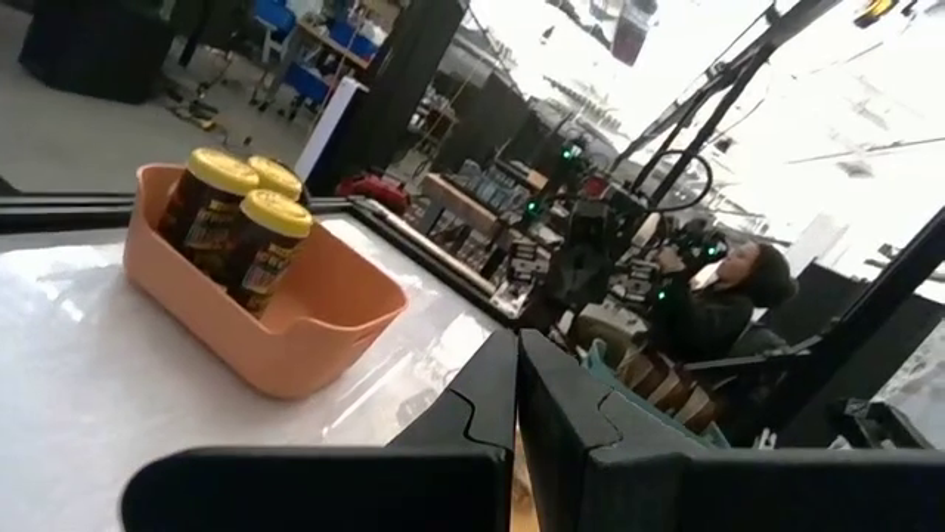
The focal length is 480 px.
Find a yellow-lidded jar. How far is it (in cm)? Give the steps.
Position in the image: (273, 222)
Edge pixels: (232, 234), (287, 265)
Size in the image = sqrt((287 - 232)^2 + (265 - 234)^2) = 63 px
Physical size ≈ 4.3 cm
Depth = focal length * physical size / size in the image = 480 * 4.3 / 63 = 32.8 cm
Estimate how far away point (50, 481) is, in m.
0.217
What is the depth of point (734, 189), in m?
3.778
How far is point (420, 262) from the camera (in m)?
0.795
